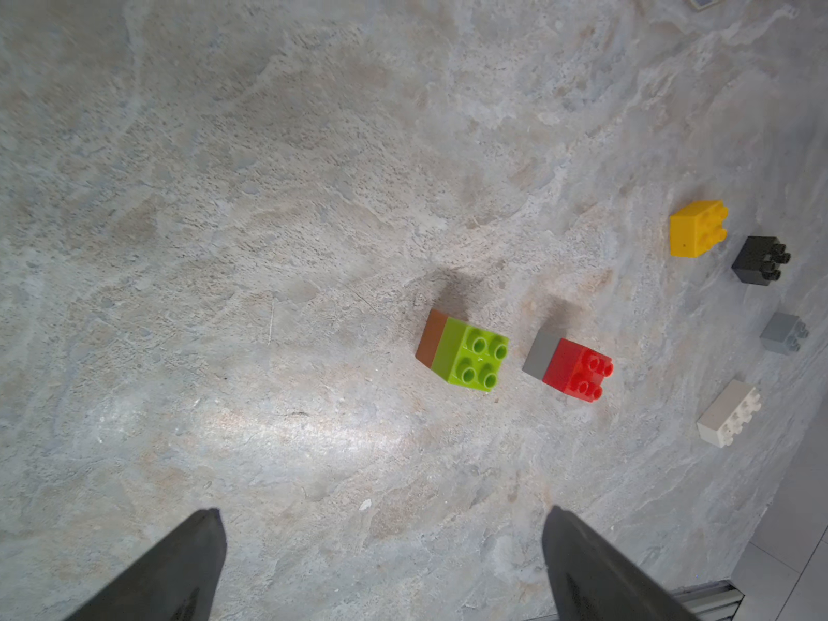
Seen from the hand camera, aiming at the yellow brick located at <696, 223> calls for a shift up.
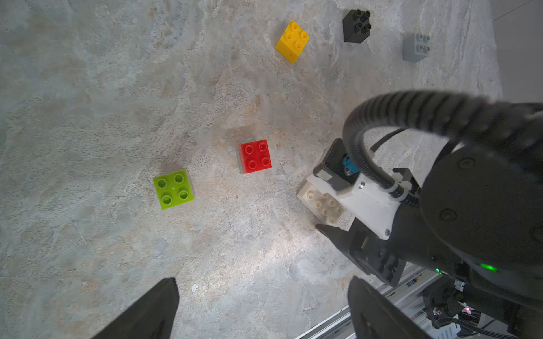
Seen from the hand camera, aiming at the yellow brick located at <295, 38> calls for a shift up.
